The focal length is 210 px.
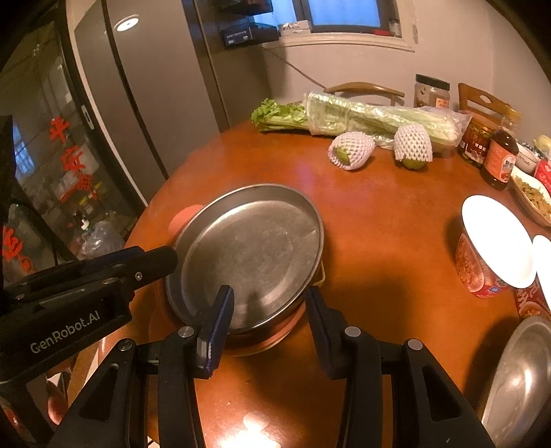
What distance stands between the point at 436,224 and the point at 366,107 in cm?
21.0

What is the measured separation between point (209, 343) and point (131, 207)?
1.86 meters

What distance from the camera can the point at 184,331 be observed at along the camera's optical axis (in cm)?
7.5

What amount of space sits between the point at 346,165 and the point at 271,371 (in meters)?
0.26

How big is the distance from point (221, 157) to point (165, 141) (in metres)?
0.78

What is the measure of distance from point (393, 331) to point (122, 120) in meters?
1.41

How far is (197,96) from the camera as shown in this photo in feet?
2.21

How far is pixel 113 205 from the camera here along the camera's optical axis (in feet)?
4.37

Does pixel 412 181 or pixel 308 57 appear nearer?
pixel 412 181

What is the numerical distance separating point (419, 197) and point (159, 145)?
3.789 feet

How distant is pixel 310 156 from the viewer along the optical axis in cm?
32.0

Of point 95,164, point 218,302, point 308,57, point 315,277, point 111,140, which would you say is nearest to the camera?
point 218,302

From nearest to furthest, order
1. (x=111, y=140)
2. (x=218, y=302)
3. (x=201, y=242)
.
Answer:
1. (x=218, y=302)
2. (x=201, y=242)
3. (x=111, y=140)

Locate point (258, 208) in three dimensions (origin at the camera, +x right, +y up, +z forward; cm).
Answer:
(-1.3, 2.6, 20.2)

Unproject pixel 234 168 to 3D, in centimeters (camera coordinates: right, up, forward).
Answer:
(-6.3, 11.2, 33.6)

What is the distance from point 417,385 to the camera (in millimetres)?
44

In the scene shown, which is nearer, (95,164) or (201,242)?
(201,242)

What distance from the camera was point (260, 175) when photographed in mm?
303

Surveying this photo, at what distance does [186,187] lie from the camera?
0.32 metres

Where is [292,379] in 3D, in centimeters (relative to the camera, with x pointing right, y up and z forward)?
(1.5, -10.2, 12.6)

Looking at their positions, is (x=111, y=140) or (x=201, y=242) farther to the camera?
(x=111, y=140)

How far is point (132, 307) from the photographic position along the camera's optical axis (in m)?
0.18

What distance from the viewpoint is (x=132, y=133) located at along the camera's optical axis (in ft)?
3.03
